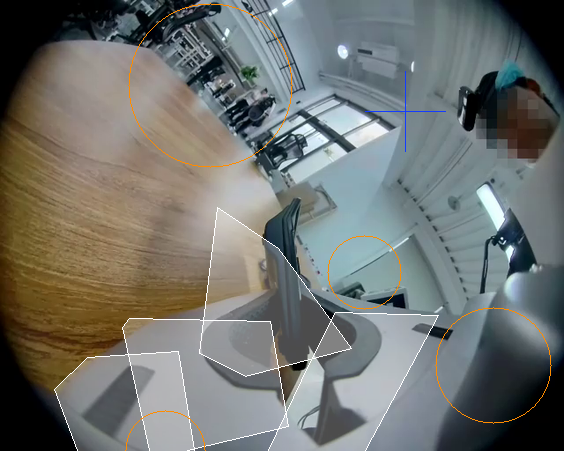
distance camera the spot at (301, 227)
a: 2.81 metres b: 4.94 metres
a
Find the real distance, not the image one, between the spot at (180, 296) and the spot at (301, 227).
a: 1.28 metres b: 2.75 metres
b
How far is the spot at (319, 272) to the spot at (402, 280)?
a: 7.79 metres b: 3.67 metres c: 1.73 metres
c
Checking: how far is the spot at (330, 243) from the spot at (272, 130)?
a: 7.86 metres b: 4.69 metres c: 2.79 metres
b
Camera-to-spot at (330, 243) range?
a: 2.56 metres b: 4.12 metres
a
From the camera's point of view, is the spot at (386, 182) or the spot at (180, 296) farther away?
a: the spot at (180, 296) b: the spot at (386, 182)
b
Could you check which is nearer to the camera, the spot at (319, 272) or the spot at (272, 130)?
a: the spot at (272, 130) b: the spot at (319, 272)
b
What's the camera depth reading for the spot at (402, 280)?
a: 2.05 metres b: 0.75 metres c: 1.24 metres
a
